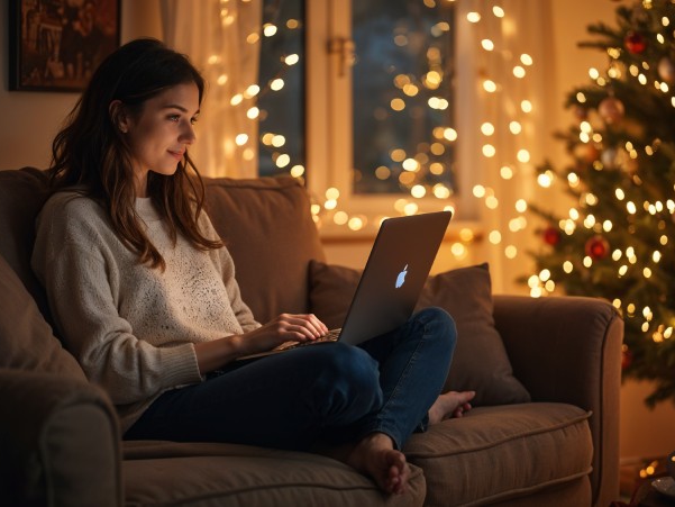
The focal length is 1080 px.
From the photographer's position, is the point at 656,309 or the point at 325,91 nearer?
the point at 656,309

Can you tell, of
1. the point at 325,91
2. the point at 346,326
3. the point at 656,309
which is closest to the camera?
the point at 346,326

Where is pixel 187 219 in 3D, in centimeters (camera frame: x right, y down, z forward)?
(-33, -7, 236)

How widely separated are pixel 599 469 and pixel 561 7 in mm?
2060

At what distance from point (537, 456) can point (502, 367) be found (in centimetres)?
34

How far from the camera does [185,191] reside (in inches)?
94.6

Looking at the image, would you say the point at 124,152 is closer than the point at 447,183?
Yes

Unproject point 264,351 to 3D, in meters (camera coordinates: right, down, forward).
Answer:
(-0.14, 0.19, 2.09)

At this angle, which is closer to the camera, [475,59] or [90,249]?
[90,249]

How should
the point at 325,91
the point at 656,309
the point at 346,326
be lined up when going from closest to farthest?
the point at 346,326
the point at 656,309
the point at 325,91

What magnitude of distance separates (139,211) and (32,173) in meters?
0.27

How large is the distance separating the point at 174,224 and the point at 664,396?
1605mm

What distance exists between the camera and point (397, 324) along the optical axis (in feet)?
7.39

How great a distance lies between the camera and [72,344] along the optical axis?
6.71ft

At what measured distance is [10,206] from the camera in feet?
7.29

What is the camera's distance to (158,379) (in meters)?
2.01

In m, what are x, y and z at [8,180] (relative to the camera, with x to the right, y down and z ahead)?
(-0.69, -0.15, 2.28)

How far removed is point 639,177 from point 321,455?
1705mm

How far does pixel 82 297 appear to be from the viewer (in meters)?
2.03

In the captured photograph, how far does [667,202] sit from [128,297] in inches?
66.4

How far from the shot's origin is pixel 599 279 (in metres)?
3.21

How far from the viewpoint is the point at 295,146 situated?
12.3 feet

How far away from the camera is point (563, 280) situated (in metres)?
3.34
